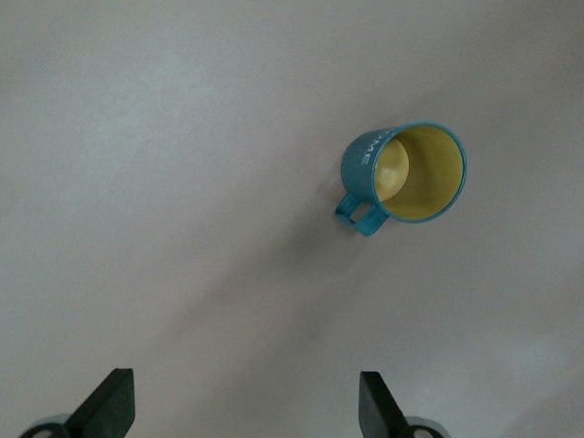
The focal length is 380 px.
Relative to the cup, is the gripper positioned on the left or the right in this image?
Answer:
left
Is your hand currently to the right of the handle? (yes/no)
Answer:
no
